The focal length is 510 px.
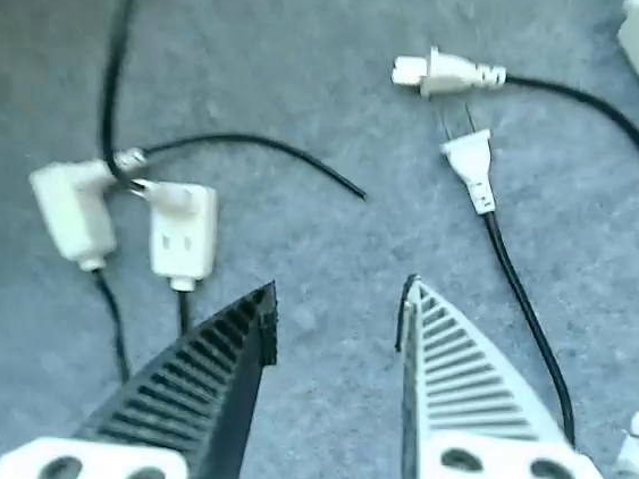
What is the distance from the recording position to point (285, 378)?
0.277m

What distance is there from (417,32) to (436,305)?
18.3 centimetres

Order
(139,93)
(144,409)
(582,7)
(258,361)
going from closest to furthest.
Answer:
(144,409) → (258,361) → (582,7) → (139,93)

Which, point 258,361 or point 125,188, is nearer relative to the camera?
point 258,361

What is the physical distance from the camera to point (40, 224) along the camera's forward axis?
0.292 m

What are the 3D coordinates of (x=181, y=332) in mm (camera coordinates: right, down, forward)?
(-76, 51, 280)

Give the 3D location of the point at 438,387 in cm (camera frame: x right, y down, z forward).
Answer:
(2.1, 2.6, 9.2)

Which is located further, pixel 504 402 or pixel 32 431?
pixel 32 431

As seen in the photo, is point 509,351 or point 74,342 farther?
point 74,342

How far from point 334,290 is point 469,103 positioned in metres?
0.115

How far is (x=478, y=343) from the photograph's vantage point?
10.5cm

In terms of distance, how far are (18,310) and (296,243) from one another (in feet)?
0.564

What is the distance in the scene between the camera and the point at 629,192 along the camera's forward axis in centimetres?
24.7

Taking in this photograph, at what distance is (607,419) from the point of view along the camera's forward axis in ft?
0.837

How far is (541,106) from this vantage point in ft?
0.818

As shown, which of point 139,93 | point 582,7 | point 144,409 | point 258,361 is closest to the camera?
point 144,409

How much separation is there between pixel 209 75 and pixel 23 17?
11.6 centimetres

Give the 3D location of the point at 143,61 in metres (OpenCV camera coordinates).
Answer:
(-0.096, -0.097, 0.275)

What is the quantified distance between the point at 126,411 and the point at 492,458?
0.192 ft

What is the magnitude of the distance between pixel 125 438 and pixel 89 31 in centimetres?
26.4

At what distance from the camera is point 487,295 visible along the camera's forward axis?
260 millimetres

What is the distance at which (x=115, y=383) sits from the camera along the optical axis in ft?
0.961

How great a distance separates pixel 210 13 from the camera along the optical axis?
26.7 cm
